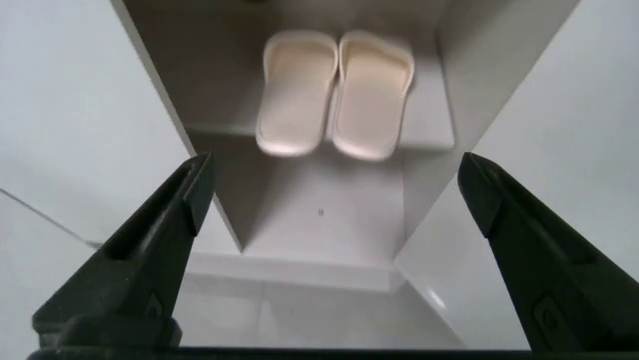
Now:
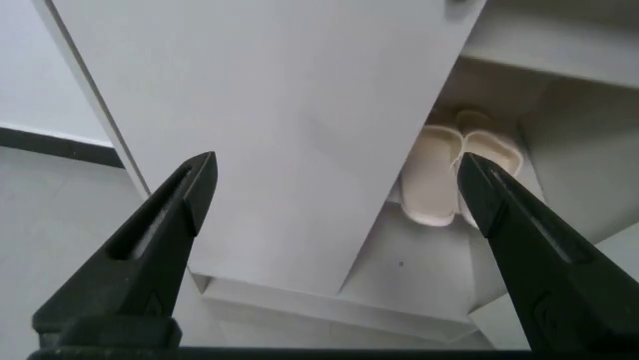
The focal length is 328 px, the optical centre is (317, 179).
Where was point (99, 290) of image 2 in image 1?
on the gripper
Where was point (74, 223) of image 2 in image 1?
out of view
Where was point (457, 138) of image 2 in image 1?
[331, 49]
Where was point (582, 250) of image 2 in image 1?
on the gripper
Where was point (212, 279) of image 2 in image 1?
hidden
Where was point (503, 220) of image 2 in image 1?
on the gripper
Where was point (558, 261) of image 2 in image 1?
on the gripper
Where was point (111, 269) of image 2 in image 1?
on the gripper
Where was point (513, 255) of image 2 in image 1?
on the gripper
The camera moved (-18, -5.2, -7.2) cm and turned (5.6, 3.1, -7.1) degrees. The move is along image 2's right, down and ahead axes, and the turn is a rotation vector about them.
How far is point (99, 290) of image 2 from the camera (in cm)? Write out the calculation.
Same point in image 1: it moves with the camera, so can't triangulate
Depth by eye ≈ 6.6 cm
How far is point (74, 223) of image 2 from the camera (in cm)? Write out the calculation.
Same point in image 1: out of view, so can't triangulate
Depth by eye ≈ 71.6 cm
